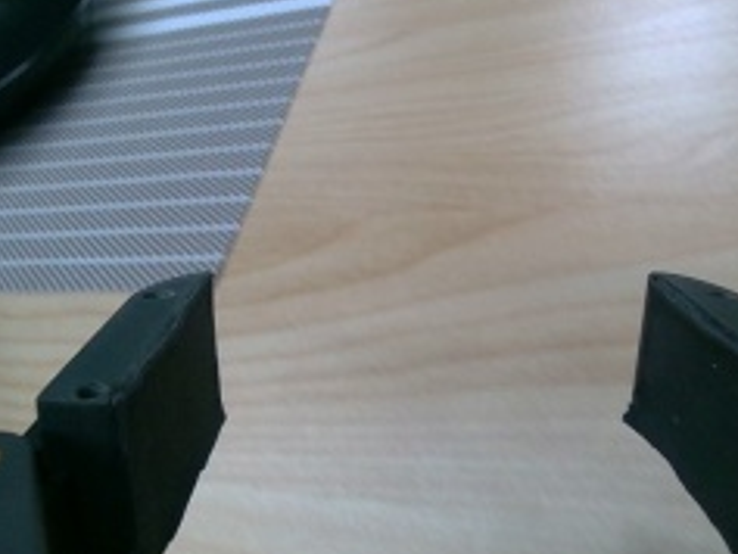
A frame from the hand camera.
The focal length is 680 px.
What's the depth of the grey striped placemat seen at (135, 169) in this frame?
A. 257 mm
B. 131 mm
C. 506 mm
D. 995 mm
A. 257 mm
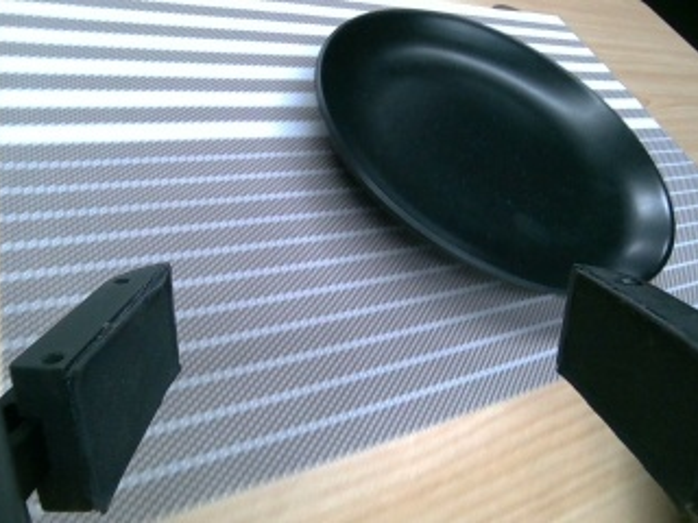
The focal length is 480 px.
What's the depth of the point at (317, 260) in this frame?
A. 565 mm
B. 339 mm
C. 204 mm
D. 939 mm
C. 204 mm
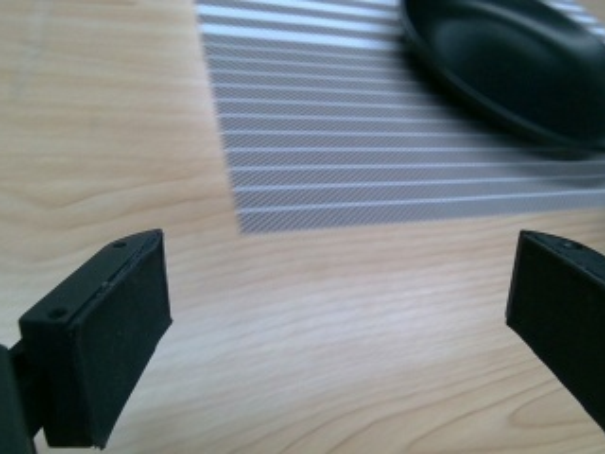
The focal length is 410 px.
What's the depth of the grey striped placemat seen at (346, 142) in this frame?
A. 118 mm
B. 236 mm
B. 236 mm
